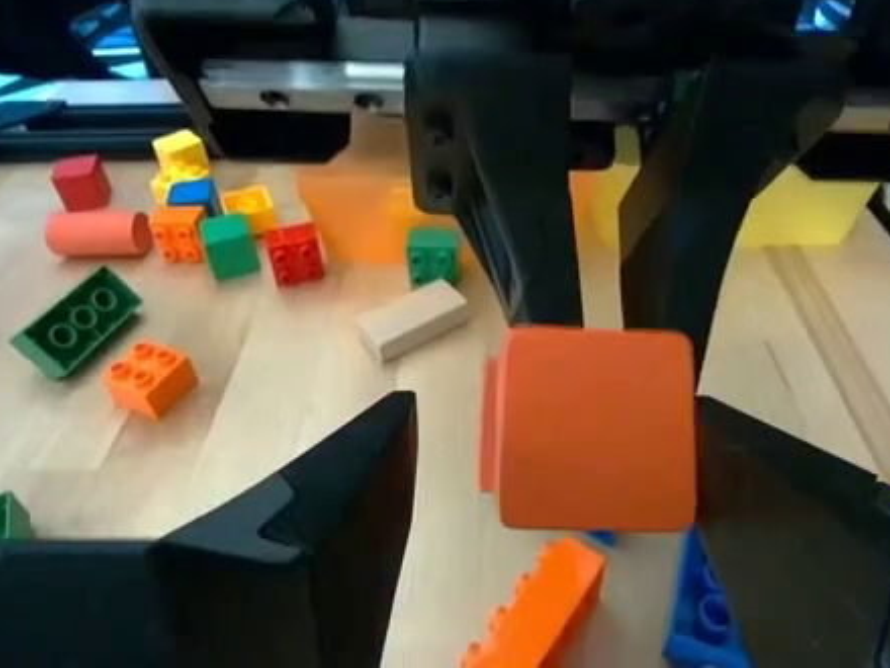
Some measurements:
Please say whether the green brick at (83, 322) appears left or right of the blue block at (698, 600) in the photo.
left
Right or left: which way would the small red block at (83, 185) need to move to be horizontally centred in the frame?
right
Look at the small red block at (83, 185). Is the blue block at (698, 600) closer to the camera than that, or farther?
closer
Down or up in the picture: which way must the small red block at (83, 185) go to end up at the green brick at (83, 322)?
down
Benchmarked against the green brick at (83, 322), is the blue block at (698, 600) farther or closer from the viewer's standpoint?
closer
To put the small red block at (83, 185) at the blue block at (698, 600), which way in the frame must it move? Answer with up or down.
down
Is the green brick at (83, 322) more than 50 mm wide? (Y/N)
N
